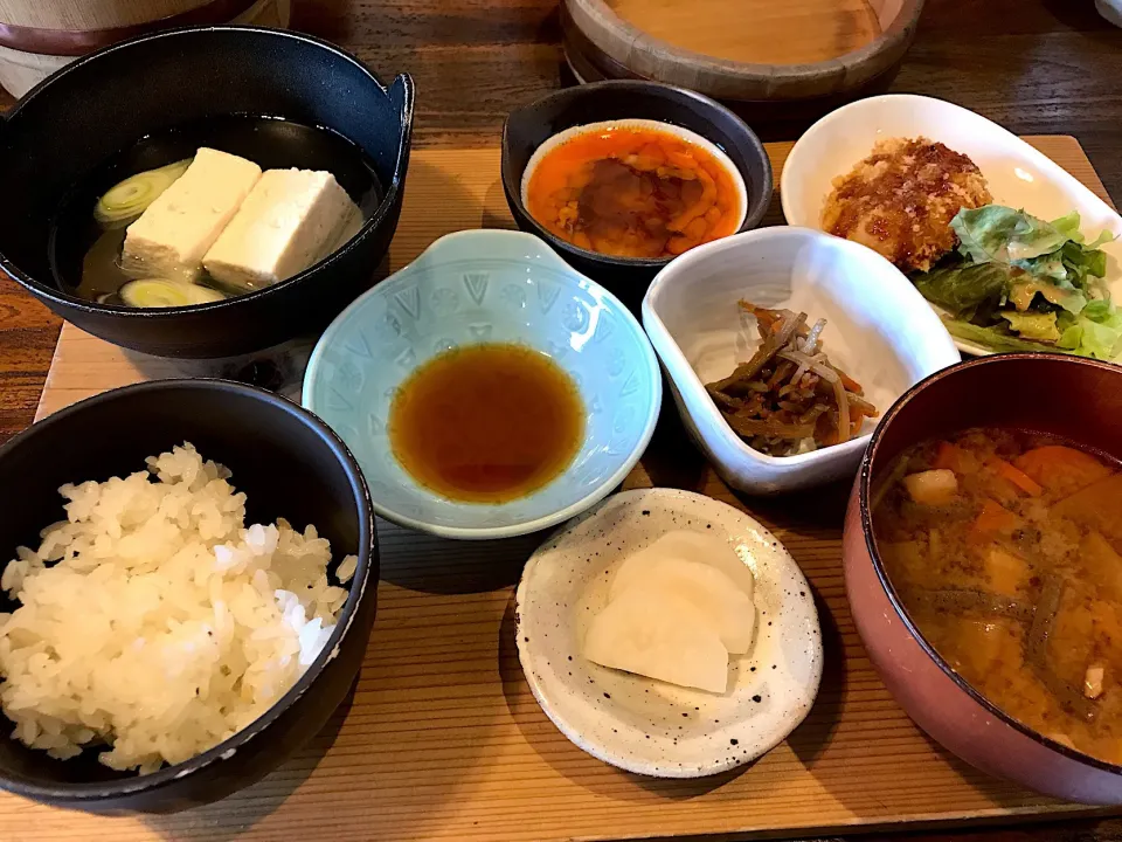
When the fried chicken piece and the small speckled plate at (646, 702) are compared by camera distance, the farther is the fried chicken piece.
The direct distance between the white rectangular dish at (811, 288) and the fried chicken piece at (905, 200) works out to 6.2 cm.
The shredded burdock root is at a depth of 40.3 cm.
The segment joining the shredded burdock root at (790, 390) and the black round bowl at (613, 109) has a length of 15.8 cm.
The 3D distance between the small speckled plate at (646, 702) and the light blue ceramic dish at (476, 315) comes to 16.3 cm.
